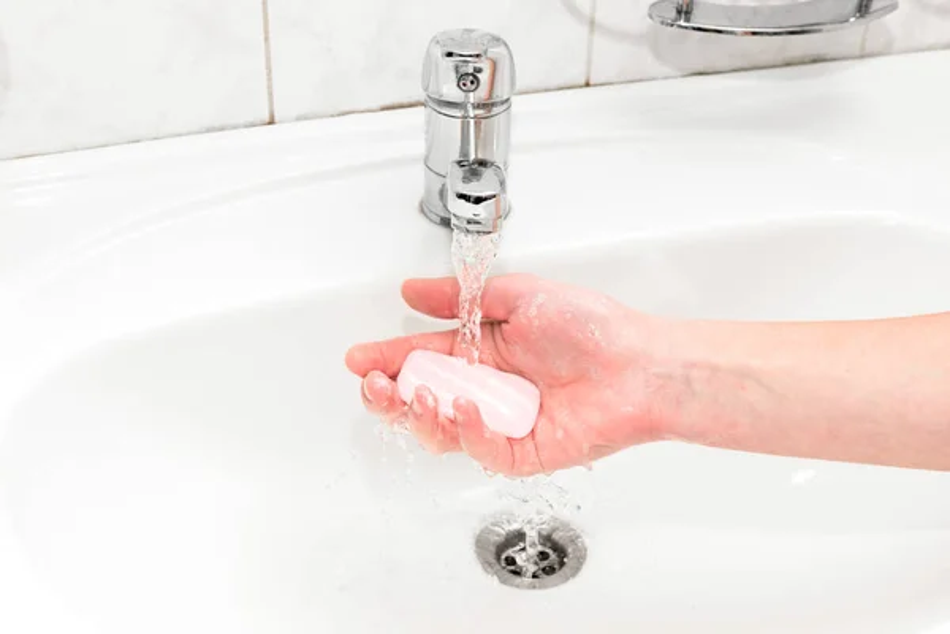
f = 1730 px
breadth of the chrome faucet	46 mm
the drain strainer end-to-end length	66 mm
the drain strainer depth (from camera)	1030 mm
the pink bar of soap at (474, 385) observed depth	946 mm
